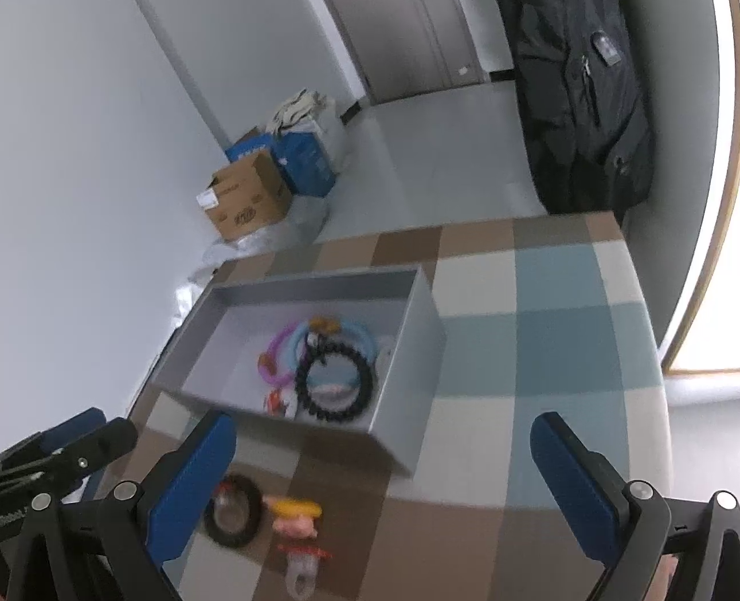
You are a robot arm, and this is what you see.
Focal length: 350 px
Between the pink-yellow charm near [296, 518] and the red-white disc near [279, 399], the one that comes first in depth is the pink-yellow charm.
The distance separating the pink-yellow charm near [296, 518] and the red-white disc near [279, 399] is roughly 93 mm.
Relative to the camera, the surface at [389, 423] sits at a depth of 146 mm.
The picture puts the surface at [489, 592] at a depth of 113 mm.
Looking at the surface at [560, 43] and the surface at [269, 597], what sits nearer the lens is the surface at [269, 597].
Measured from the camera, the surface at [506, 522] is 135 mm away.
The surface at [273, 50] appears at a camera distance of 1491 mm.
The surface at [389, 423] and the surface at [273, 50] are 2006 mm apart.
